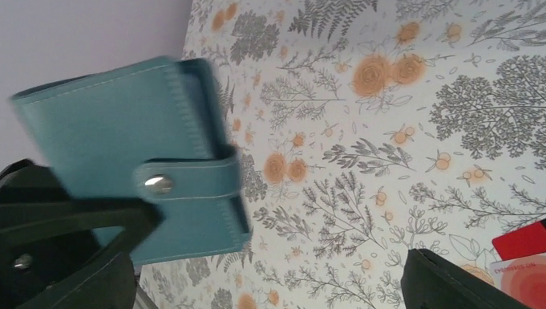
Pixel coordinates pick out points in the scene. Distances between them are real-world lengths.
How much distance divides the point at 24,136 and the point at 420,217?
65.4 cm

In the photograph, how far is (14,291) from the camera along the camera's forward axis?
0.526ft

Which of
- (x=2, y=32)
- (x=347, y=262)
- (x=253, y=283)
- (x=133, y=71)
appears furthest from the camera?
(x=2, y=32)

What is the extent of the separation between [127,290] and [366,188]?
0.983 ft

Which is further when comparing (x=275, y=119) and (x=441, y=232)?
(x=275, y=119)

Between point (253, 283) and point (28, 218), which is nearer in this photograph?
point (28, 218)

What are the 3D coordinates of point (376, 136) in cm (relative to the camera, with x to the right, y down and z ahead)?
(10.6, -1.8, 35.7)

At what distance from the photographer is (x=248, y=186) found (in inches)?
19.68

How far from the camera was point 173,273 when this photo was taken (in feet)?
2.058

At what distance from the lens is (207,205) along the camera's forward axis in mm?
163

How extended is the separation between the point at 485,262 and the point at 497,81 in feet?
0.477

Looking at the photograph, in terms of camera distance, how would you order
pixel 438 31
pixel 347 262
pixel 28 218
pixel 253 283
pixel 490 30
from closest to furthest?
1. pixel 28 218
2. pixel 490 30
3. pixel 438 31
4. pixel 347 262
5. pixel 253 283

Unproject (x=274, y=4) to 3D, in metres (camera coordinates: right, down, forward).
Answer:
(0.002, -0.224, 0.508)

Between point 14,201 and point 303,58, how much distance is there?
35.8 centimetres

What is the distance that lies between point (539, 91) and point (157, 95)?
0.277m

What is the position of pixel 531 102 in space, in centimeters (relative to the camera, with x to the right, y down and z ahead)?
(19.6, -4.0, 26.2)

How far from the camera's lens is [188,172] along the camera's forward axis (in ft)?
0.495

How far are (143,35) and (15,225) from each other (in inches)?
25.33

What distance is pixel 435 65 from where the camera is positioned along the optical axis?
0.320m

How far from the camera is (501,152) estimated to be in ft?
0.897

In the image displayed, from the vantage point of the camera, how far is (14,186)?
17.3cm

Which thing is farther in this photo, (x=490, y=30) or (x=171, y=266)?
(x=171, y=266)

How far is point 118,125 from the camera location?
0.138m
